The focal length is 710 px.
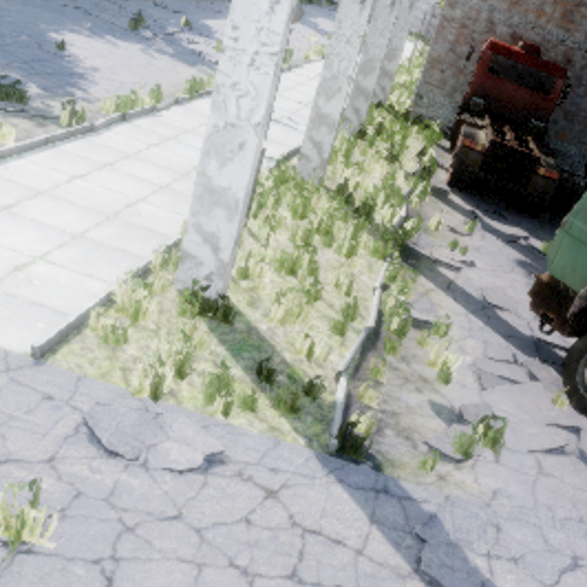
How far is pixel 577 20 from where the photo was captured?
2563cm

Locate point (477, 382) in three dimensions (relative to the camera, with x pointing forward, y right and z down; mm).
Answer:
(9272, 2533, 1226)

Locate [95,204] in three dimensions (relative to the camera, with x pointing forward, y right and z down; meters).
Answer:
(11.30, -2.78, -1.23)

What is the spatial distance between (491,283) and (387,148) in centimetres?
814

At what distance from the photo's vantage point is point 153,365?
7688 mm

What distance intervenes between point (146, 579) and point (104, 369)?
2745 mm

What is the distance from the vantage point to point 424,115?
28.0m

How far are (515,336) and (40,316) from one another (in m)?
6.98

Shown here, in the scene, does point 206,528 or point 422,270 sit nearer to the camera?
point 206,528

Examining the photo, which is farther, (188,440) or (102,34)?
(102,34)

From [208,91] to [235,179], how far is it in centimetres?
1247

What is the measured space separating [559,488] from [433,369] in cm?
246

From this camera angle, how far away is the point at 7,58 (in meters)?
17.5

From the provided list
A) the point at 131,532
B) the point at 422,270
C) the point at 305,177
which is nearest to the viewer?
the point at 131,532

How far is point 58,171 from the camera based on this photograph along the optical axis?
12.1 m

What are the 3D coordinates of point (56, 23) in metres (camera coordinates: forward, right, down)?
(22.97, -6.53, -7.59)

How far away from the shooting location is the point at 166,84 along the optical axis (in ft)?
66.0

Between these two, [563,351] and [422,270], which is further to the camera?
[422,270]

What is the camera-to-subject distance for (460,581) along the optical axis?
571 cm

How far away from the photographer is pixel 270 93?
842 cm

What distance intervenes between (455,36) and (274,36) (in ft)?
68.4

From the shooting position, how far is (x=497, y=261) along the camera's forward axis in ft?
47.9

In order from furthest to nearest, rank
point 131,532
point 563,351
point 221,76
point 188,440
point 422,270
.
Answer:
point 422,270, point 563,351, point 221,76, point 188,440, point 131,532
